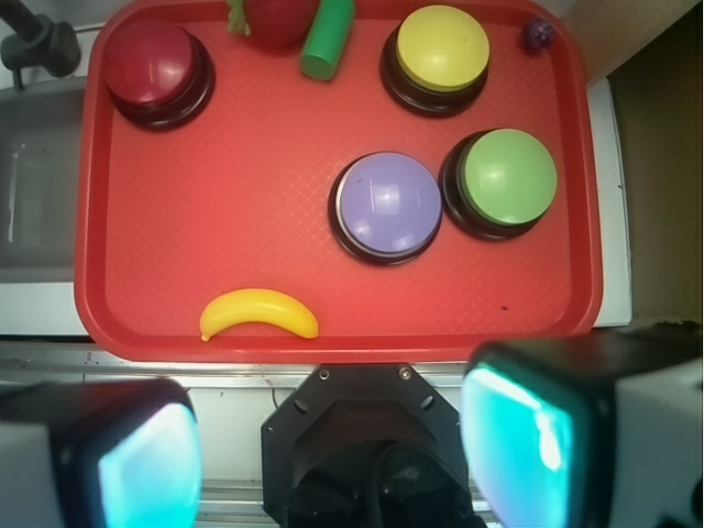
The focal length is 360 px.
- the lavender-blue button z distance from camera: 25.0 centimetres.
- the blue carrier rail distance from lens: Not in this picture.
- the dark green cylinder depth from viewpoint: 26.3 centimetres.
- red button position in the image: (150, 62)
